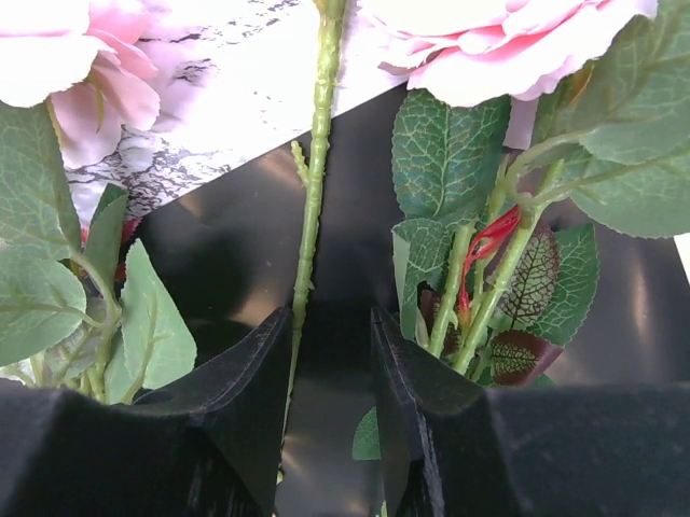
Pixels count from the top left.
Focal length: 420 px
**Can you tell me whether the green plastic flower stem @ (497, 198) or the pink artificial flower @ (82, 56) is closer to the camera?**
It looks like the pink artificial flower is nearer.

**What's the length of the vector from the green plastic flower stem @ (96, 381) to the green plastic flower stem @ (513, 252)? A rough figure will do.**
Estimated: 5 inches.

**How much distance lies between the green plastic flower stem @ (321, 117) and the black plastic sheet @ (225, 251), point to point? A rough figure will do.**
They're about 2 inches apart.

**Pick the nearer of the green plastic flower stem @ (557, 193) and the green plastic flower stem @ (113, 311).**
Should be the green plastic flower stem @ (557, 193).

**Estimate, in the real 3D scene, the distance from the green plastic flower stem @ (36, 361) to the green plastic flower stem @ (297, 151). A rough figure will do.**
Straight line: 4 inches.

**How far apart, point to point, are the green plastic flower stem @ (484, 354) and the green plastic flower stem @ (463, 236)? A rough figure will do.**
Best guess: 2 inches.

